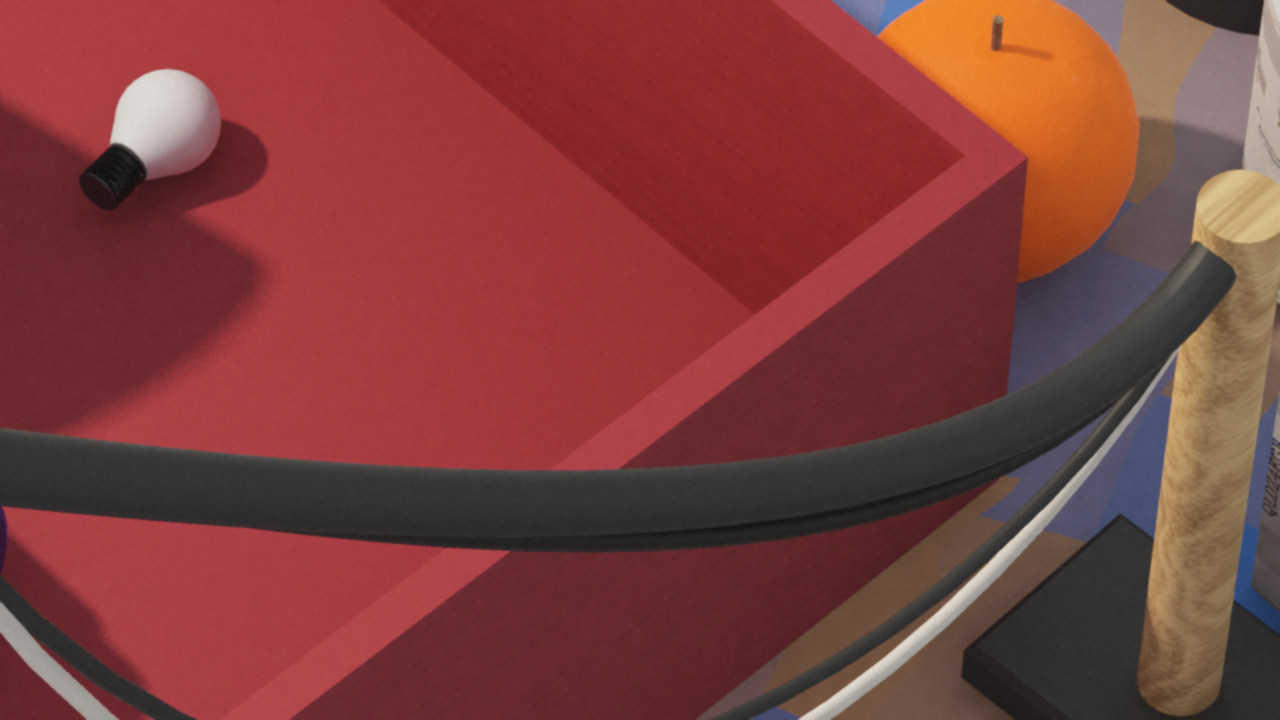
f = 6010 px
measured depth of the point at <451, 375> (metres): 1.4
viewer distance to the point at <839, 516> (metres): 1.2
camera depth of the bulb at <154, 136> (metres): 1.4
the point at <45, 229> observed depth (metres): 1.4
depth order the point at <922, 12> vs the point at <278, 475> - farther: point at <922, 12>
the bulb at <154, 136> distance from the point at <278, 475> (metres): 0.5
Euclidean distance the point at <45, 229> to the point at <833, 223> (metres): 0.2
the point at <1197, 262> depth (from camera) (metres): 1.2
